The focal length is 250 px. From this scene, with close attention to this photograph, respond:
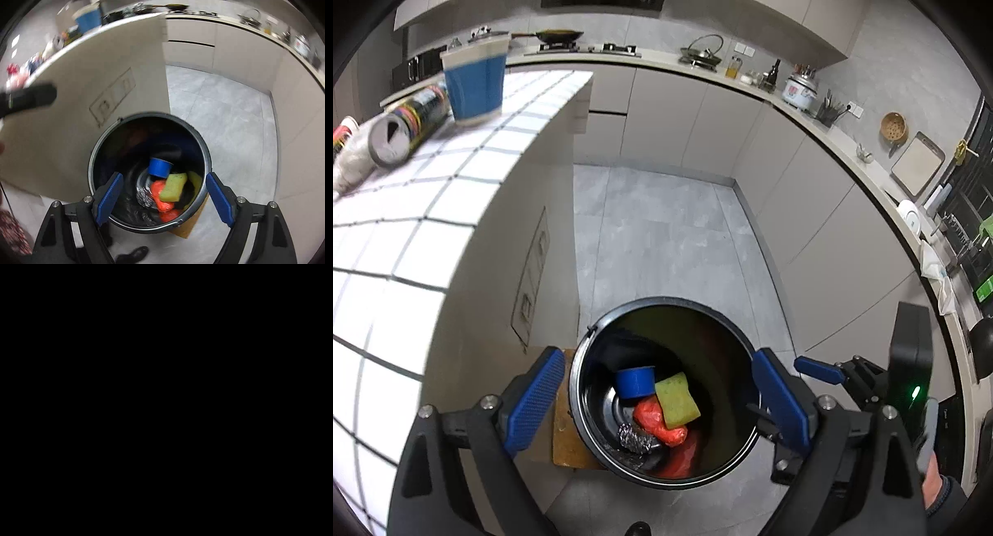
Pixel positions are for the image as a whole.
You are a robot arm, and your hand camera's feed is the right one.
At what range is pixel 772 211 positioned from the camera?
132.1 cm

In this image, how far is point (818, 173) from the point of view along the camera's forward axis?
3.035ft

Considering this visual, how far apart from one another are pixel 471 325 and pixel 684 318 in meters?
0.283

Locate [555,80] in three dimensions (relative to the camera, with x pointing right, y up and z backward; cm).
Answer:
(-15.9, 31.9, -28.3)

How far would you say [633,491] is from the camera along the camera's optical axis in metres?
0.666

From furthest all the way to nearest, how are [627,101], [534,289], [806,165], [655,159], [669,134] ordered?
[655,159] > [669,134] > [627,101] > [806,165] > [534,289]

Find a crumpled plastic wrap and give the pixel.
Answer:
(349,161)

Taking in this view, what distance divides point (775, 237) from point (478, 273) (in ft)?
4.765

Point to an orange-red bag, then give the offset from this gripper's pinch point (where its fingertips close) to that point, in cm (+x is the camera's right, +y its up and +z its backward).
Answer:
(659, 422), offset (0.8, -22.7, -28.6)

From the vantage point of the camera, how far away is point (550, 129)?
20.9cm

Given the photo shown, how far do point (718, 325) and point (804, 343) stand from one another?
0.976 meters

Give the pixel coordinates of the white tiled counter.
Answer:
(437,198)

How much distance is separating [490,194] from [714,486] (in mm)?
1072

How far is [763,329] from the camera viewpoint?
116.5 centimetres

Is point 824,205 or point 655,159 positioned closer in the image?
point 824,205

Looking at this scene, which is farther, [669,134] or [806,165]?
[669,134]

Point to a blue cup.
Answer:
[476, 84]

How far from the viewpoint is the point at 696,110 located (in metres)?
1.306

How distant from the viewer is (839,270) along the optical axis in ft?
2.779

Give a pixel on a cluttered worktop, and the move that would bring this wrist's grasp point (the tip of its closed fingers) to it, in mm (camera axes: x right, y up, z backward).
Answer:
(808, 112), offset (1127, 1289, -1169)

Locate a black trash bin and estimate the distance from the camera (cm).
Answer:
[729, 330], 33.0 cm

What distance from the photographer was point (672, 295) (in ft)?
3.832

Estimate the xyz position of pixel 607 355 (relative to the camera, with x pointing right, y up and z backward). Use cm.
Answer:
(-7.4, -11.5, -37.4)
